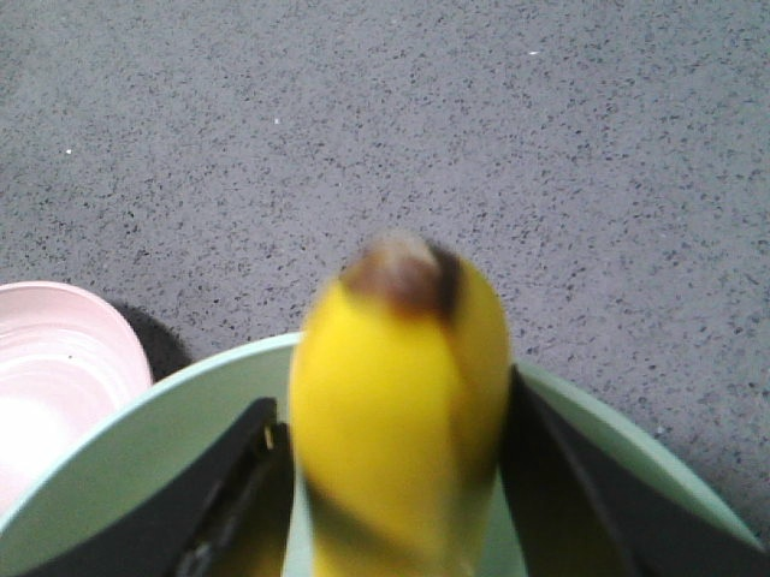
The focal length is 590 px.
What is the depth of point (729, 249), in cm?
24.5
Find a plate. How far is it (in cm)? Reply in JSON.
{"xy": [73, 361], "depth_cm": 28.3}
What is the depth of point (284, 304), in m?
0.284
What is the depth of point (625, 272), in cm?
25.1
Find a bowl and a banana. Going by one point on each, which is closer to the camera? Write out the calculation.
Bowl: at (159, 433), depth ≈ 16.3 cm
Banana: at (402, 360), depth ≈ 10.2 cm
Comparison: 10.2 < 16.3
Closer to the camera: banana
